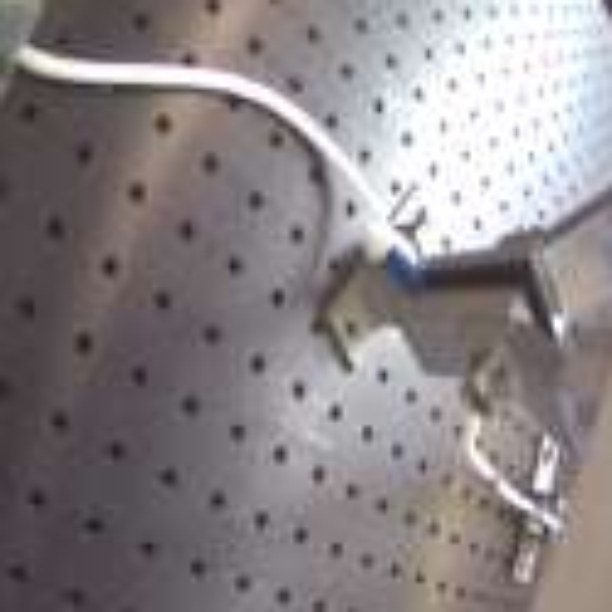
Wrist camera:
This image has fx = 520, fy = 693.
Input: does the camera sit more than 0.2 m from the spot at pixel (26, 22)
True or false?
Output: false
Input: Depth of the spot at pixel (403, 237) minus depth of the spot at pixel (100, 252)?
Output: 0.060 m
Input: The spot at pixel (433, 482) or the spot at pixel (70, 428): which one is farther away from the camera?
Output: the spot at pixel (433, 482)
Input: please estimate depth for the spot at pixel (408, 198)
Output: 0.275 m
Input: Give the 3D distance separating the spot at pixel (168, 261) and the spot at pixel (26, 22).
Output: 0.091 m
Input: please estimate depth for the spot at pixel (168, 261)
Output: 0.202 m
